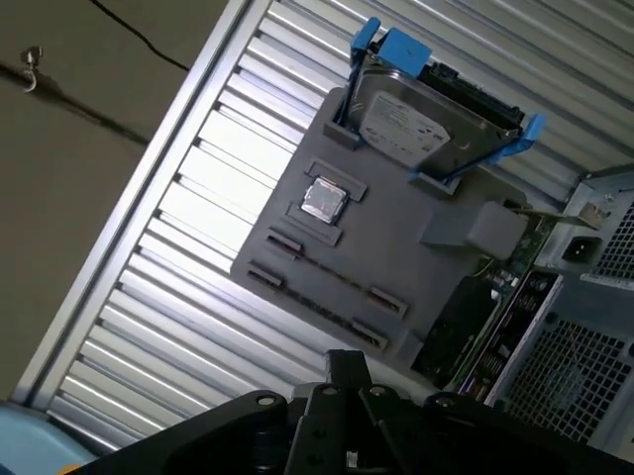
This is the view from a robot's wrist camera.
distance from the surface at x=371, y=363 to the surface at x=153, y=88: 1077 millimetres.
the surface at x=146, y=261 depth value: 375 millimetres.
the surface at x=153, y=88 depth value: 1126 millimetres.
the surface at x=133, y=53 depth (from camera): 1121 millimetres.
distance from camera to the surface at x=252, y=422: 97 millimetres.
